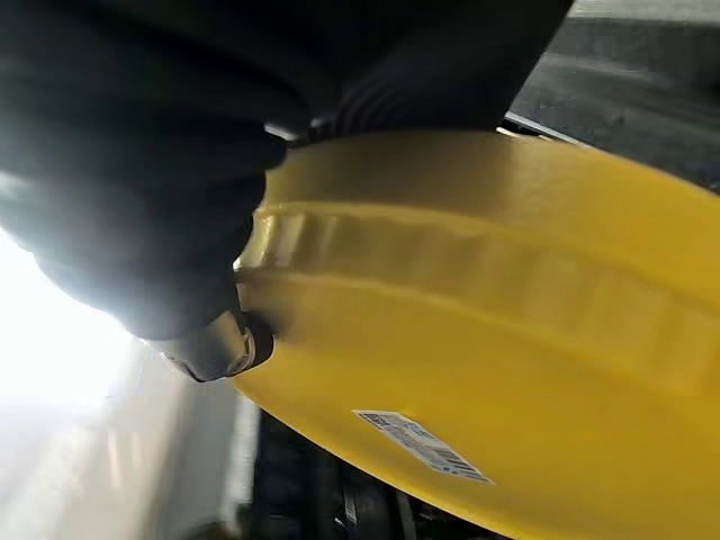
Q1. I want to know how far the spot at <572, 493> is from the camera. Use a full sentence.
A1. Looking through the camera, the spot at <572, 493> is about 121 mm away.

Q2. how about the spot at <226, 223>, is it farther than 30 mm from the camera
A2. Yes

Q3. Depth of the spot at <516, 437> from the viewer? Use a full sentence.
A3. The camera sees the spot at <516, 437> at a depth of 101 mm.

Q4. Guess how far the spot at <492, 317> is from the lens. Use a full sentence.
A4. From where the picture was taken, the spot at <492, 317> is about 62 mm away.

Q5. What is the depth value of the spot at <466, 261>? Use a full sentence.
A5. In this image, the depth of the spot at <466, 261> is roughly 65 mm.

